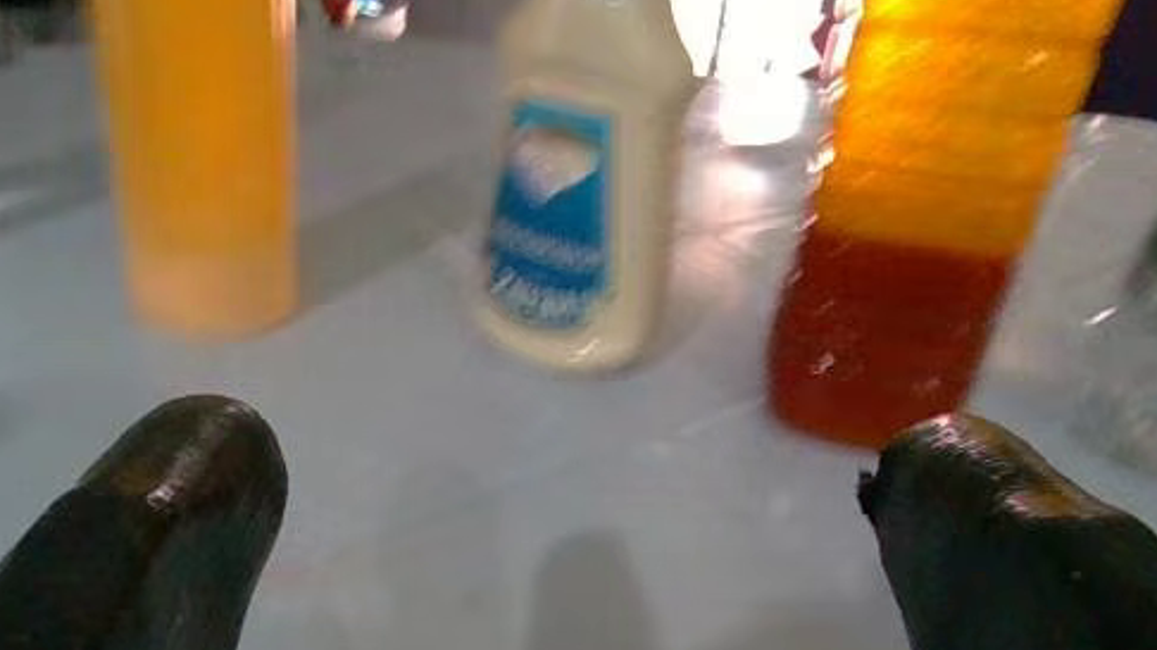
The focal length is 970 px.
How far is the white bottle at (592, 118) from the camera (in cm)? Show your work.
Actual span ~ 4.6 cm
Opposite edges: (510, 111), (680, 127)
Apparent span = sqrt((680 - 510)**2 + (127 - 111)**2) = 171 px
Depth = focal length * actual span / apparent span = 970 * 4.6 / 171 = 26.1 cm
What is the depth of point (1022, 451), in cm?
8.8
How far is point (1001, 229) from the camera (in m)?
0.23
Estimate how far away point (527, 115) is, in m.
0.26
